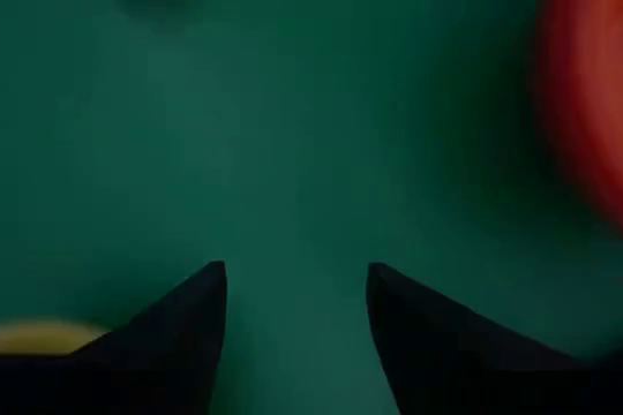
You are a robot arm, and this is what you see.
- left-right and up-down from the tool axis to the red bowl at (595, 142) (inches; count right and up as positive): 5, 1
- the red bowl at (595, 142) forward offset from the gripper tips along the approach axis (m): 0.06
